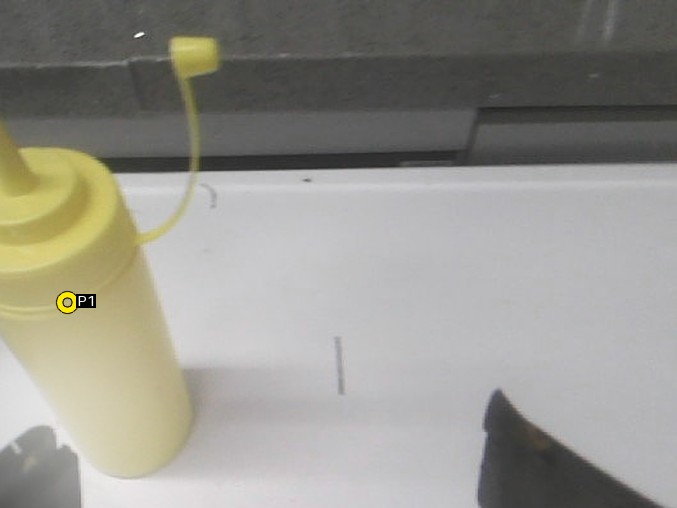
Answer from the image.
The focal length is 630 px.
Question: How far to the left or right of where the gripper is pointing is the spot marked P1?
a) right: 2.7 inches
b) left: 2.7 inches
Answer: b)

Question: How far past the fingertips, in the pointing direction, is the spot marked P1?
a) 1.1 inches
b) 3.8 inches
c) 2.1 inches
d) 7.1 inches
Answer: b)

